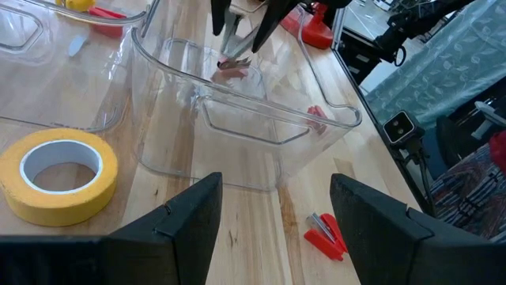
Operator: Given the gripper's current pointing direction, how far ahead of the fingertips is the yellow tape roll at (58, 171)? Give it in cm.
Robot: 7.1
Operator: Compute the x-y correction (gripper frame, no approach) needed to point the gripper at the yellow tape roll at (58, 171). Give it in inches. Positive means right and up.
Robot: -6.1, -1.0
